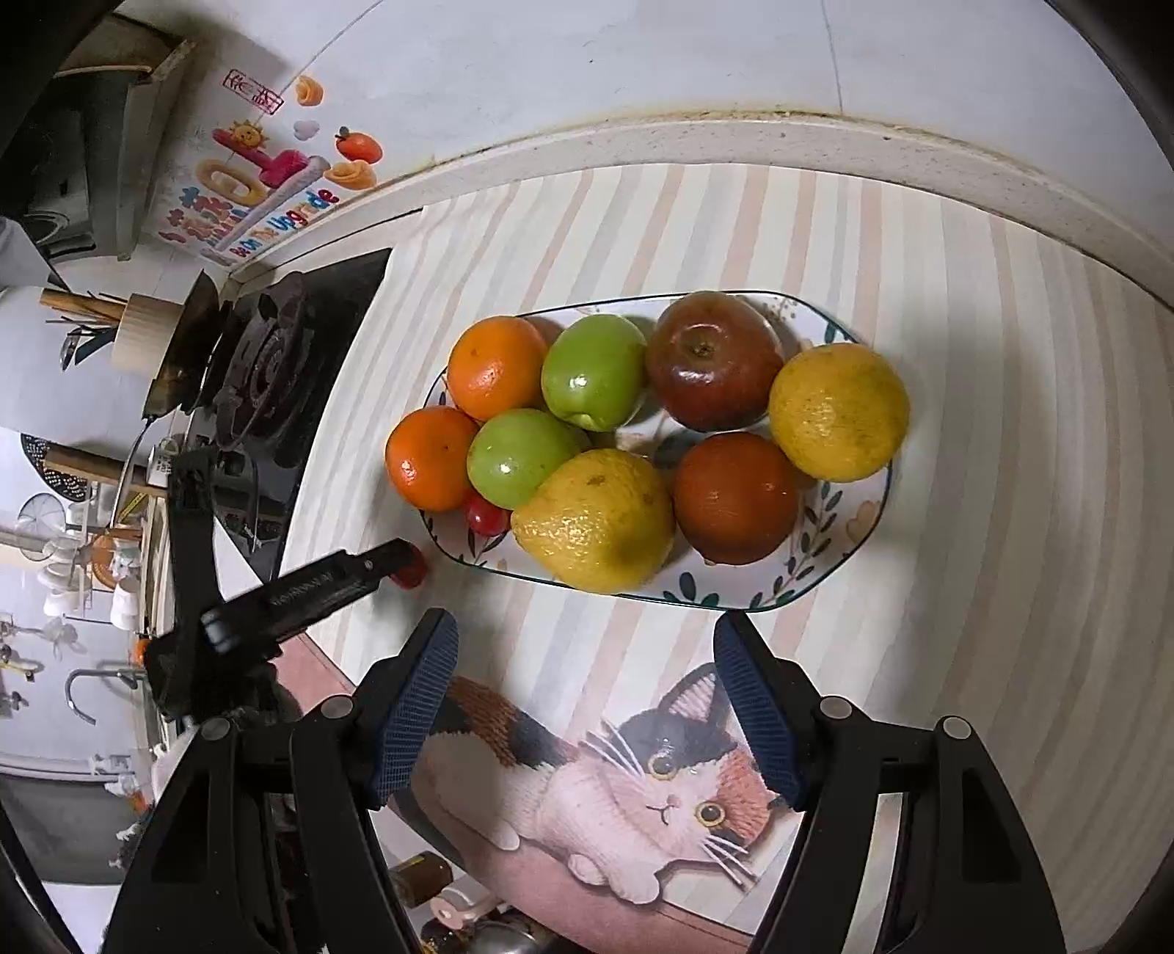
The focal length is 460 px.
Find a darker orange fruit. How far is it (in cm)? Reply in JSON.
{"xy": [425, 452], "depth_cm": 23.8}
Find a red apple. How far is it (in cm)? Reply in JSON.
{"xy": [715, 356], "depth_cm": 17.1}
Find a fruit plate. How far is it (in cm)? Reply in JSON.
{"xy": [837, 518], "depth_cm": 17.8}
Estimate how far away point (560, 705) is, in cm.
23.9
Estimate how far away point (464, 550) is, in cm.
25.9
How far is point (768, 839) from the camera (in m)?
0.171
